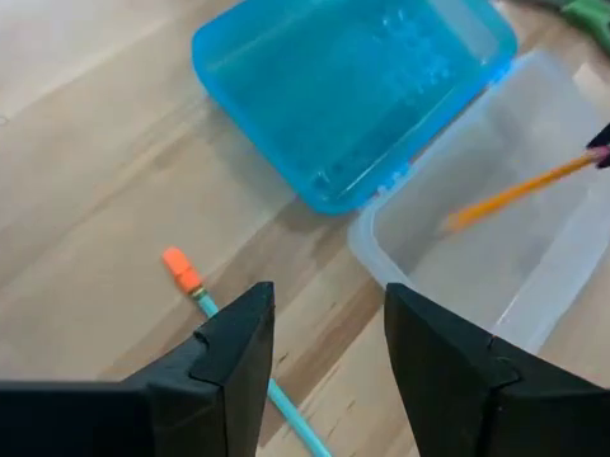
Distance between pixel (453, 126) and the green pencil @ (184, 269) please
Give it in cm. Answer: 19.7 cm.
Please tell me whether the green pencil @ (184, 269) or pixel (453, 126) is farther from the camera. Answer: Pixel (453, 126).
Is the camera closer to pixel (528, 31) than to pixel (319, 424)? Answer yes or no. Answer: No.
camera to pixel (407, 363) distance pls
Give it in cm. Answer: 8.8 cm.
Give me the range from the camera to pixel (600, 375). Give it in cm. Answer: 30.1 cm.
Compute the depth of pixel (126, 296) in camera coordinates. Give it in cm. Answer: 21.3 cm.
